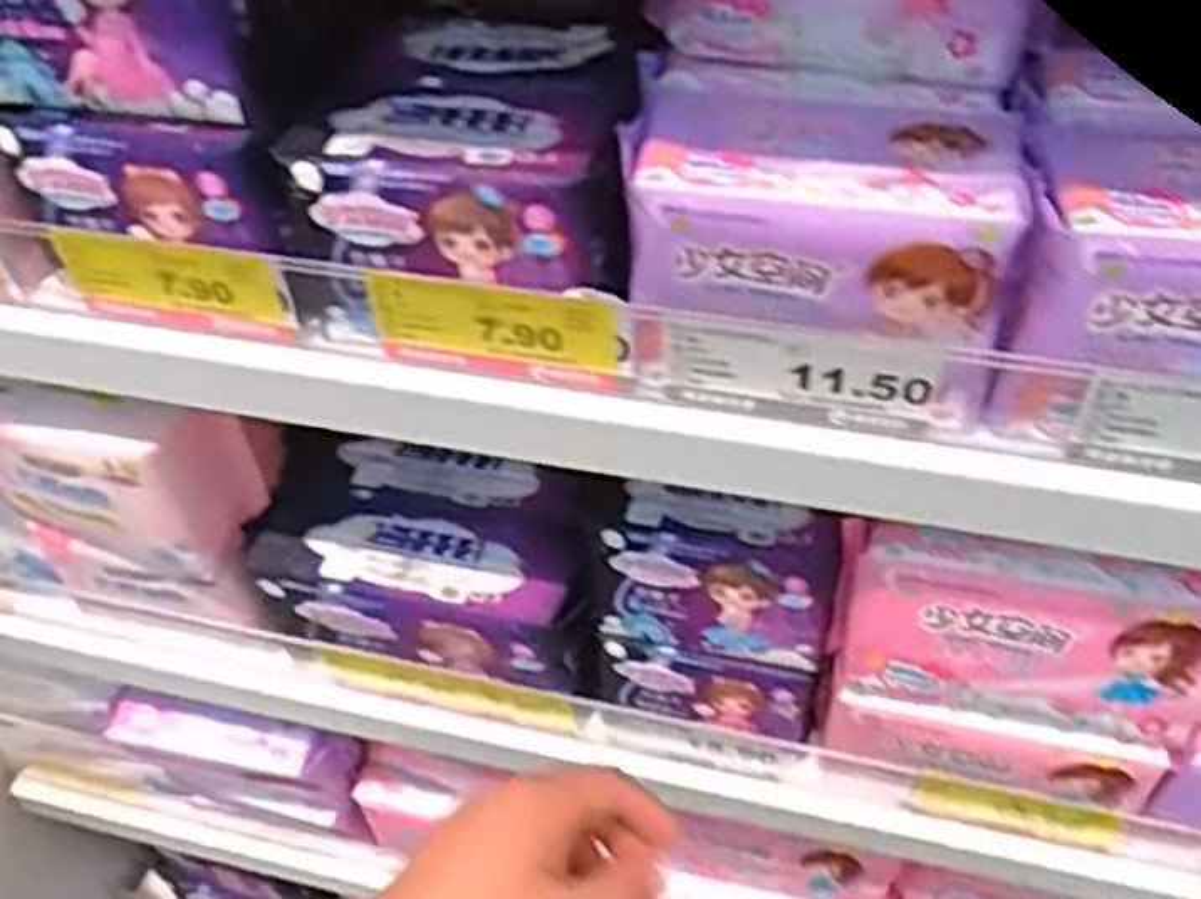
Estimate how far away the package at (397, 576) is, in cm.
56.3
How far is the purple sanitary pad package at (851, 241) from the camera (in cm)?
36.2
